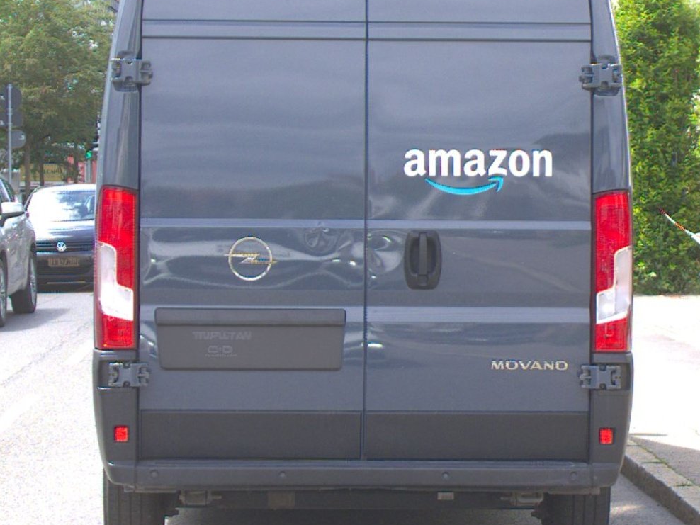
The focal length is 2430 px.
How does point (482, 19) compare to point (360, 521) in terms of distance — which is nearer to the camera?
point (482, 19)

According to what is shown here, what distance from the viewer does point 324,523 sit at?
9598 millimetres

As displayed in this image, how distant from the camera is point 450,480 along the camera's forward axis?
28.6ft

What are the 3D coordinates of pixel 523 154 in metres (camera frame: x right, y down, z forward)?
(0.63, -0.39, 8.73)

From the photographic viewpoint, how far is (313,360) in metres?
8.72

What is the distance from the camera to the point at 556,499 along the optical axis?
866 cm

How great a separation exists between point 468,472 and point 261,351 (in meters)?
0.86

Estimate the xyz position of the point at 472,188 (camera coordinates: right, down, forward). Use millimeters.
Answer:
(436, -263, 8675)

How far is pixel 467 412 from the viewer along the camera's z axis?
874 cm

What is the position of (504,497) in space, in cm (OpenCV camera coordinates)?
(55, 83, 864)

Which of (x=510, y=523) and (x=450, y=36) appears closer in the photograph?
(x=450, y=36)

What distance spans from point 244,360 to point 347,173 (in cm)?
76

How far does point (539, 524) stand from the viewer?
8.87 metres

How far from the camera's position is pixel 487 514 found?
8.91 metres

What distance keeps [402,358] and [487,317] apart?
1.12ft

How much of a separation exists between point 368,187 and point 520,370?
2.79 ft

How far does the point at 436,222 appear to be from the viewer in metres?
8.67

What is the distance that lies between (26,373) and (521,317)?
1122cm

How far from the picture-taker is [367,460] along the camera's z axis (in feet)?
28.7

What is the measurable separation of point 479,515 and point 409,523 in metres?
0.28
